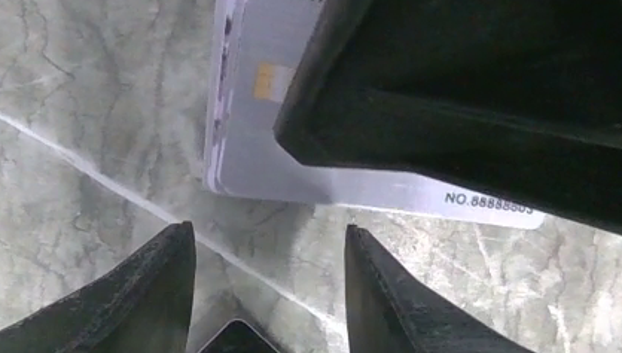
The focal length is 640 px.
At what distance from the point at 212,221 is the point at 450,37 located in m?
0.095

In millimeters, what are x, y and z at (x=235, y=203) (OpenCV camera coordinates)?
(-20, 7, 167)

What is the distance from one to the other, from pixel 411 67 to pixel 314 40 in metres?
0.016

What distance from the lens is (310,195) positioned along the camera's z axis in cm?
15.7

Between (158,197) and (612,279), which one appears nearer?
(158,197)

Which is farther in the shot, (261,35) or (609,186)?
(261,35)

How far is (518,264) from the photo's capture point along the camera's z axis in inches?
7.34

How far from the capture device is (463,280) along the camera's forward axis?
0.184 meters

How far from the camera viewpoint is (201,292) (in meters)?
0.170

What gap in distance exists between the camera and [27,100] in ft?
0.501

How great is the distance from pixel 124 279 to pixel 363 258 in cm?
4.2

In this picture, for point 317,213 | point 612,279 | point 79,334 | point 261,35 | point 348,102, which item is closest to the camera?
point 79,334

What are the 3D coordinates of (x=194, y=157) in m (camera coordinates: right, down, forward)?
(-0.030, -0.005, 0.163)

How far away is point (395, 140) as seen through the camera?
0.116 meters

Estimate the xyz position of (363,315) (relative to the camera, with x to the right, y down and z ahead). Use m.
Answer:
(0.008, 0.021, 0.097)

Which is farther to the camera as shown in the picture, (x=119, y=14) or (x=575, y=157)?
(x=119, y=14)

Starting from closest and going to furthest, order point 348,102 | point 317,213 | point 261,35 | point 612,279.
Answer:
point 348,102, point 261,35, point 317,213, point 612,279

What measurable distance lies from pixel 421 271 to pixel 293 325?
0.126 ft

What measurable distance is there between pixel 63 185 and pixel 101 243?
0.018 m

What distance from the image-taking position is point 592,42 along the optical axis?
81mm

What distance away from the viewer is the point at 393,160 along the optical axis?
0.120 meters

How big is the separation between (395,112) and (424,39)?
2.0 centimetres

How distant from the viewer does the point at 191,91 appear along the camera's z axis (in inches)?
6.30
